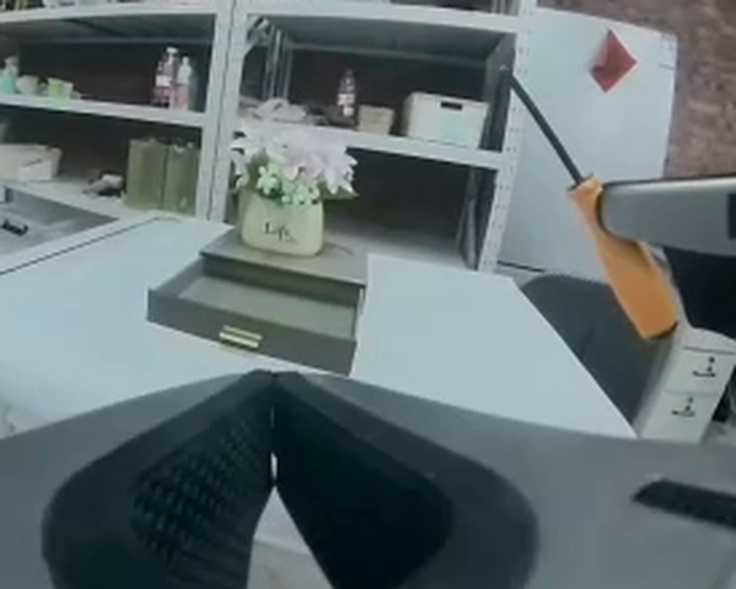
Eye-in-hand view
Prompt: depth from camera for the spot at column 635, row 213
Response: 18.2 cm

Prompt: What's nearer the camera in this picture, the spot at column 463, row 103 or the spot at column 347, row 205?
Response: The spot at column 463, row 103

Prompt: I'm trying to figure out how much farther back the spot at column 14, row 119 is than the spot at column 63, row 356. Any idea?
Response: 143.4 cm

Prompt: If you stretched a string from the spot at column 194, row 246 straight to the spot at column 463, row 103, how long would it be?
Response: 94.8 cm

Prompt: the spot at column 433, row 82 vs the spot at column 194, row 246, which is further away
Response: The spot at column 433, row 82

